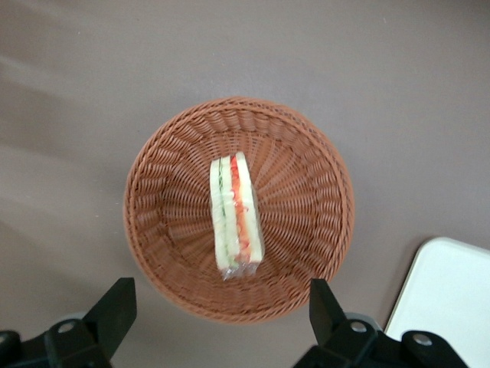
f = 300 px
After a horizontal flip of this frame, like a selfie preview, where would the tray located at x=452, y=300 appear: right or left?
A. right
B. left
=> B. left
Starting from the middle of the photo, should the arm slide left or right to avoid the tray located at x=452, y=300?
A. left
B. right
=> A. left
